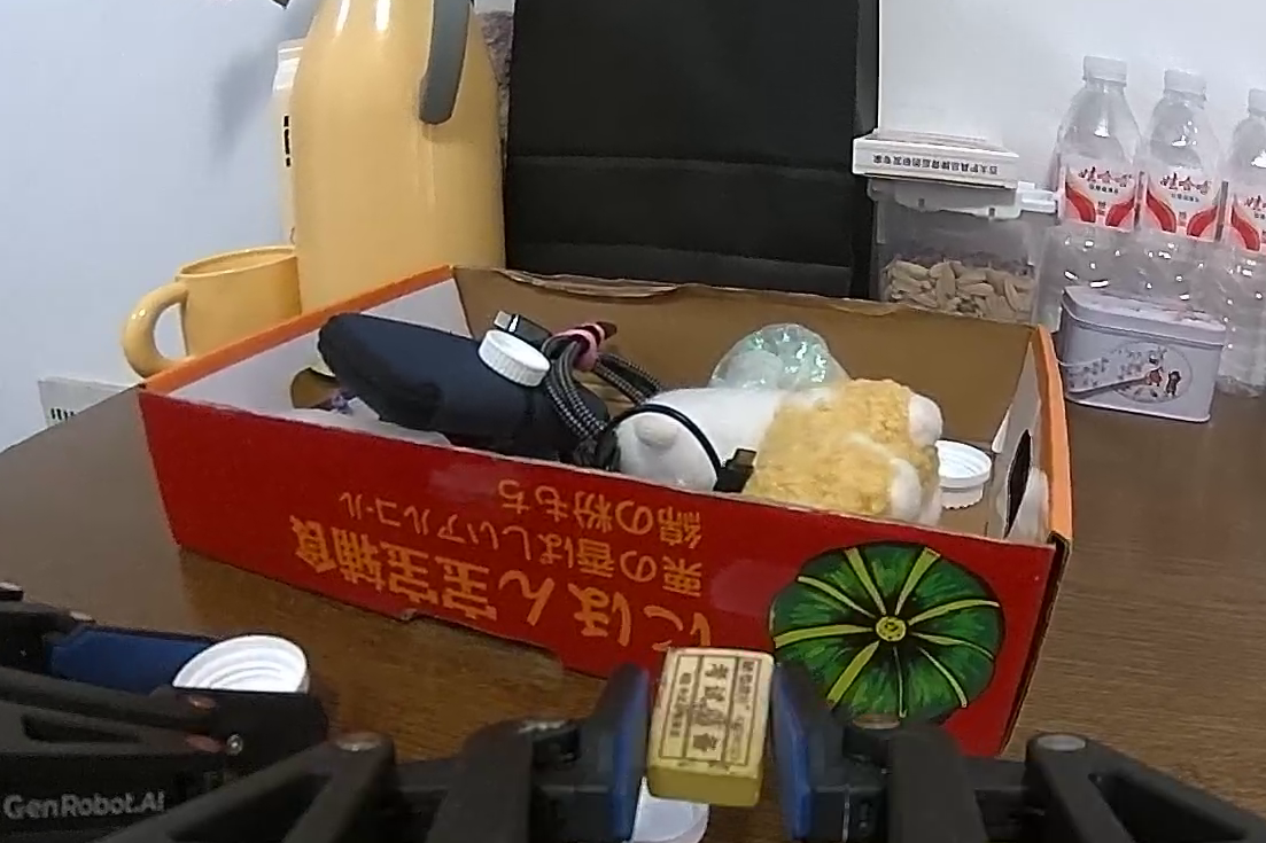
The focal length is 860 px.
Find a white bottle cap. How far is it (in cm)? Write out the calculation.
Pixel: (512, 356)
Edges: (481, 340), (545, 376)
Size in pixels = √((545 − 481)² + (376 − 340)²) = 73 px
True size ≈ 3.1 cm
Depth = focal length × true size ÷ size in pixels = 860 × 3.1 ÷ 73 = 36.5 cm
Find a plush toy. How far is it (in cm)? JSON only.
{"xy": [856, 444], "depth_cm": 24.8}
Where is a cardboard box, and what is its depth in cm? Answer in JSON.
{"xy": [595, 568], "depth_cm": 23.0}
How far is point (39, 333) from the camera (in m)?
1.015
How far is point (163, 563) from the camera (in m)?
0.299
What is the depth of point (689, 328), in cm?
43.9
